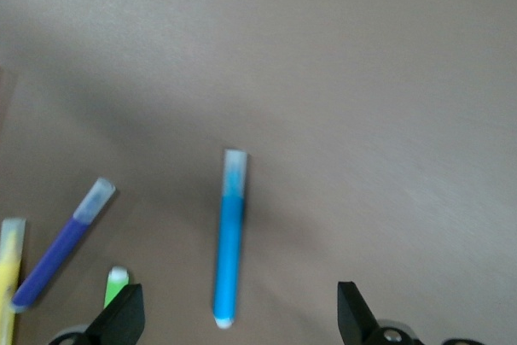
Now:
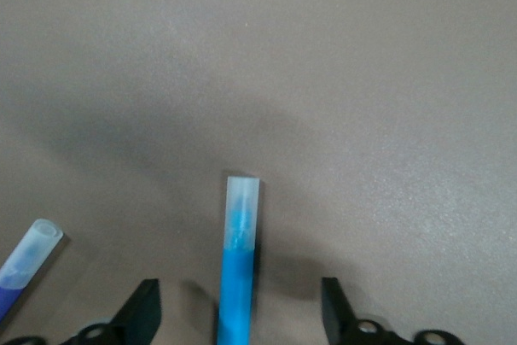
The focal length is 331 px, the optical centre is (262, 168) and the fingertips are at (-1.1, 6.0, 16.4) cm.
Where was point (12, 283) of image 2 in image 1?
[84, 219]
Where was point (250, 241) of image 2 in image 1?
[240, 194]
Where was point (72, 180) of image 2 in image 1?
[115, 149]
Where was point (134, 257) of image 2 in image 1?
[162, 205]
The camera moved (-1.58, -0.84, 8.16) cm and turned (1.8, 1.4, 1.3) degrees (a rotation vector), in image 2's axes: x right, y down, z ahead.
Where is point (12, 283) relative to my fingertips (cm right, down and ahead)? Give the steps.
Same point in image 1: (84, 219)
Lens distortion: small
With the camera's turn undone = (84, 219) rotated by (-1.8, -1.4, -1.3) degrees = (74, 235)
Disparity in x = 74 - 12 = 62 px
Pixels from centre = 74 - 262 = -188 px
Depth = (focal length * move right - pixels from centre * move ahead) / disparity = (331 * (-1.58) - (-188) * 8.16) / 62 = (-522.98 - (-1534.08)) / 62 = 1011.1 / 62 = 16.3 cm
Right of the camera ≈ -12.5 cm
Down from the camera ≈ 5.7 cm
From the fingertips = (right, down, depth) - fingertips = (-12.5, 5.7, 16.3) - (-1.1, 6.0, 16.4) = (-11.4, -0.3, -0.1) cm
Would the fingertips close on that exact spot? no
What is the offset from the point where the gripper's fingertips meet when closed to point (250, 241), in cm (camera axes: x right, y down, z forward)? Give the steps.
Same point in image 1: (240, 194)
Lens distortion: small
With the camera's turn undone = (240, 194) rotated by (-1.8, -1.4, -1.3) degrees = (233, 205)
Disparity in y = 205 - 241 = -36 px
Pixels from centre = 205 - 168 = 37 px
Depth = (focal length * move down - pixels from centre * move ahead) / disparity = (331 * (-0.84) - 37 * 8.16) / (-36) = (-278.04 - 301.92) / (-36) = -579.96 / (-36) = 16.1 cm
Right of the camera = (x - centre x) * depth / focal length = (250 - 262) * 16.1 / 331 = -0.6 cm
Down from the camera = (y - centre y) * depth / focal length = (241 - 168) * 16.1 / 331 = 3.6 cm
From the fingertips = (right, down, depth) - fingertips = (-0.6, 3.6, 16.1) - (-1.1, 6.0, 16.4) = (0.5, -2.4, -0.3) cm
Would the fingertips close on that exact spot? no
